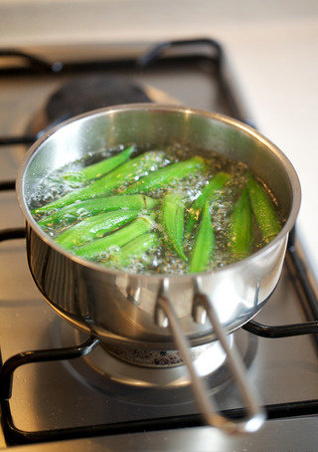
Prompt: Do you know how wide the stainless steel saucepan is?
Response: around 17.2 centimetres

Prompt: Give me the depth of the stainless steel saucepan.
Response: around 50.8 centimetres

